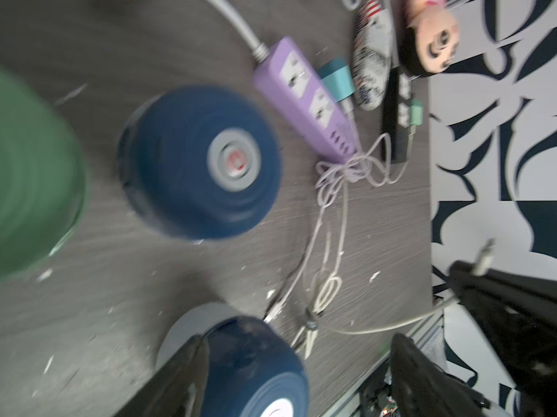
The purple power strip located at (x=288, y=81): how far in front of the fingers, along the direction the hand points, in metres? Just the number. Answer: 0.228
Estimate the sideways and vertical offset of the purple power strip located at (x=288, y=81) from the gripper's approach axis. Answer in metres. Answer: left by 0.005 / up by 0.086
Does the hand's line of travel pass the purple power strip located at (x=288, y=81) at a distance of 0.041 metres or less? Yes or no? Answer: no
